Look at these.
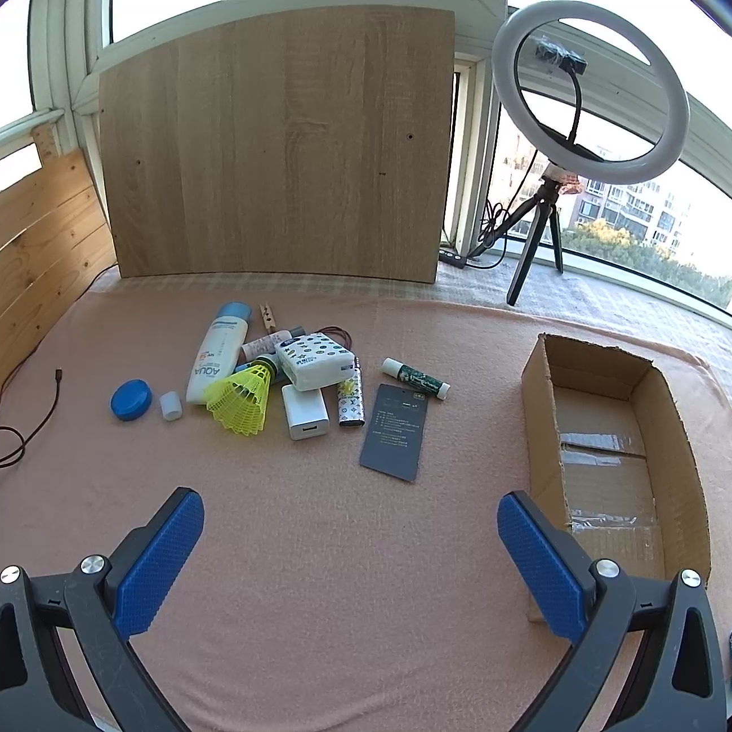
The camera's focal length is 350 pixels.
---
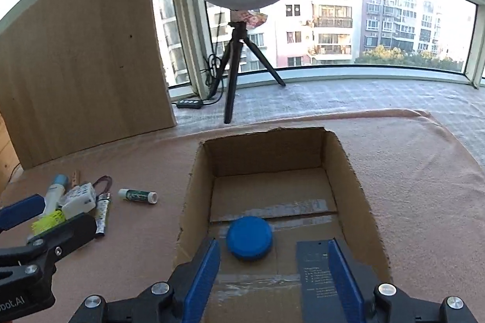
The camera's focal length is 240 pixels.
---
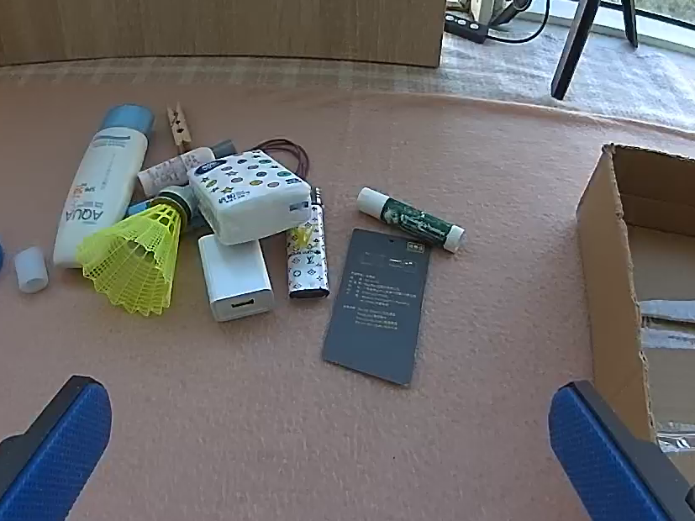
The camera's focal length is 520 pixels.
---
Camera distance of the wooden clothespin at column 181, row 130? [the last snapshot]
381mm
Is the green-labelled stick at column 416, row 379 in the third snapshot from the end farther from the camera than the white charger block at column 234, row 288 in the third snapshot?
yes
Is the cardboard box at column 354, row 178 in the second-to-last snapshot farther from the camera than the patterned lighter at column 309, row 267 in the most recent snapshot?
no
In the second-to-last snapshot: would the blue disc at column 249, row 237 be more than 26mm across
yes
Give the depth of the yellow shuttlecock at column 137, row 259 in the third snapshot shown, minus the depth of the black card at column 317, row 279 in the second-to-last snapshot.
46mm
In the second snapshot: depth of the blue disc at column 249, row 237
248mm
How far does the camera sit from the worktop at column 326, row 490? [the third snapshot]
225mm
